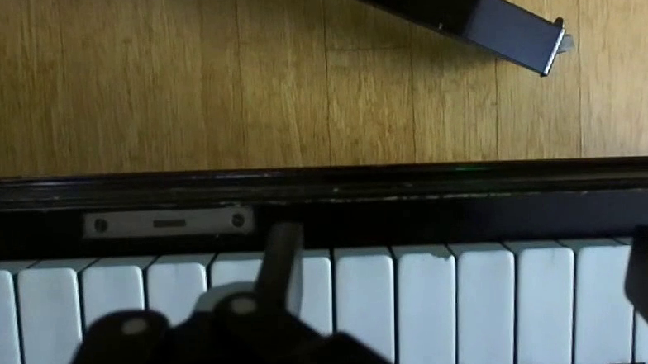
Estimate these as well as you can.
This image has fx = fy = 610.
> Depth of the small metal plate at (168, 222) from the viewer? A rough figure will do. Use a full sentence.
The depth of the small metal plate at (168, 222) is 0.25 m.
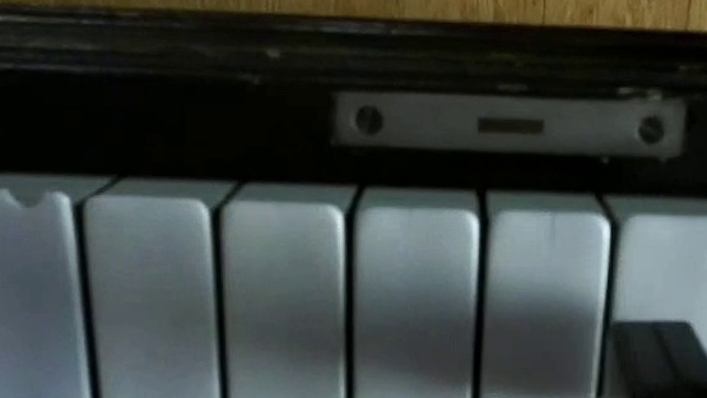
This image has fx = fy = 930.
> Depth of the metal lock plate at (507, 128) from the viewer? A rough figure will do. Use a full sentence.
The depth of the metal lock plate at (507, 128) is 0.18 m.
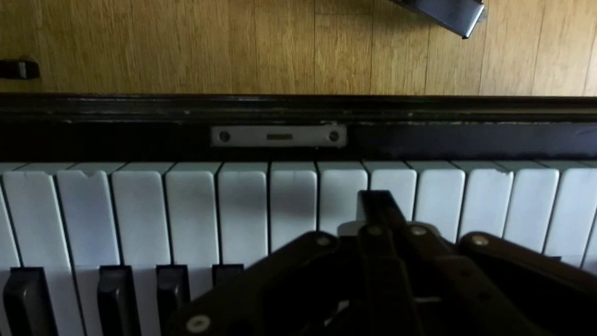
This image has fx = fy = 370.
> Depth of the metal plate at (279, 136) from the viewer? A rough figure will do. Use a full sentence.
The depth of the metal plate at (279, 136) is 0.19 m.
